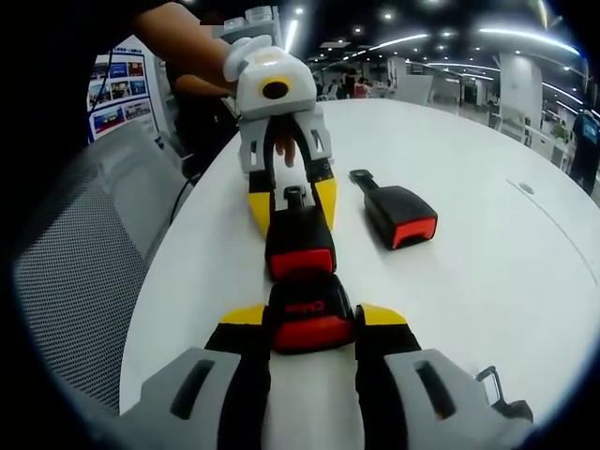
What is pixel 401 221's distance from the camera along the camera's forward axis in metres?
0.15

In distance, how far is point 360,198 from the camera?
0.808 feet

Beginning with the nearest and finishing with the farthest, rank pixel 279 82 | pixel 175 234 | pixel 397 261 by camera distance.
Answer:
pixel 279 82 < pixel 397 261 < pixel 175 234

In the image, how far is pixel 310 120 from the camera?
0.612ft

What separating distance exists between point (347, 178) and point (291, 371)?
26.0 cm

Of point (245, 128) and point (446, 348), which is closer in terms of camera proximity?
point (446, 348)

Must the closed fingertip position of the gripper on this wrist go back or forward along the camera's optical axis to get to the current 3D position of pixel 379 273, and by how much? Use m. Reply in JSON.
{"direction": "forward", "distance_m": 0.030}

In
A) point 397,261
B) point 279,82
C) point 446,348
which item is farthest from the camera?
point 397,261

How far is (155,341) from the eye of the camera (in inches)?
4.40

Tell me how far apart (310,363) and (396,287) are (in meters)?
0.09

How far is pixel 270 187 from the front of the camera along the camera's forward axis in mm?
189

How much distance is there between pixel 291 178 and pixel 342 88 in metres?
4.05

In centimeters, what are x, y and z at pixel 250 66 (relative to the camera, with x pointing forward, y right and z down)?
(12.7, -4.7, -13.4)

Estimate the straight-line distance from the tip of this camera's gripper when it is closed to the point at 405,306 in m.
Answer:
0.07

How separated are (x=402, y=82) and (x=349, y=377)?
1.65 m

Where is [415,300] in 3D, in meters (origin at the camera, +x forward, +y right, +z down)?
(0.127, 0.085, 0.061)

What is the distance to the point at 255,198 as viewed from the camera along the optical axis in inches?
7.47

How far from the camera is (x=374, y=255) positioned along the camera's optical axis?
0.560 ft

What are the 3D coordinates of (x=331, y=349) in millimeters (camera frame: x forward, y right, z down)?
(109, 17, 83)

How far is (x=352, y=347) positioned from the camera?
0.11 metres

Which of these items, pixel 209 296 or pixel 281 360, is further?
pixel 209 296

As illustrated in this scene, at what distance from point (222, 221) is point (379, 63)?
16.680ft

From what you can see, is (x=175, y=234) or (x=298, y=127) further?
(x=175, y=234)

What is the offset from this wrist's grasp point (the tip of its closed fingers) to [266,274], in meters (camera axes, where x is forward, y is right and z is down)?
(0.045, -0.039, -0.015)

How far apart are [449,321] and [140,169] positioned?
0.49 m

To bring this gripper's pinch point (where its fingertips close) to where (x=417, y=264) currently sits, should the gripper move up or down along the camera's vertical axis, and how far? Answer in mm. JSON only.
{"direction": "up", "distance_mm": 23}

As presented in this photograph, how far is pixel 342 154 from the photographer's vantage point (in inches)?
14.46
